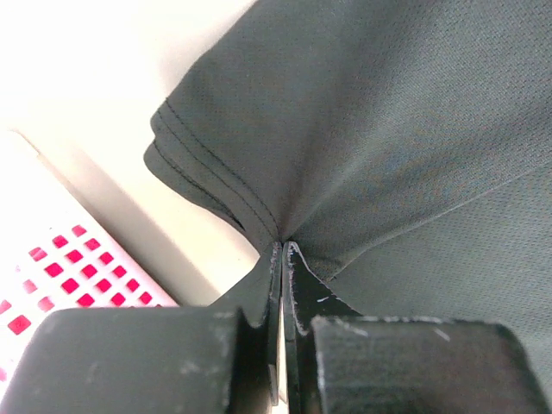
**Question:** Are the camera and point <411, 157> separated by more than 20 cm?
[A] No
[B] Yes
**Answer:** [A] No

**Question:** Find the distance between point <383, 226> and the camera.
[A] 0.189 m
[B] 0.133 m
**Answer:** [B] 0.133 m

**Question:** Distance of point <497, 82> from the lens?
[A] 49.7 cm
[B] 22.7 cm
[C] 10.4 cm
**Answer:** [C] 10.4 cm

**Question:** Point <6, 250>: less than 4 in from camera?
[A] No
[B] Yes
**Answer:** [A] No

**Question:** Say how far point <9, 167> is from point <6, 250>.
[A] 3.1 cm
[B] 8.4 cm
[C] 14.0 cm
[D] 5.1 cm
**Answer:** [D] 5.1 cm

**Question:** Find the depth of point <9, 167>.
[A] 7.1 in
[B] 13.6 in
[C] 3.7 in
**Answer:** [A] 7.1 in

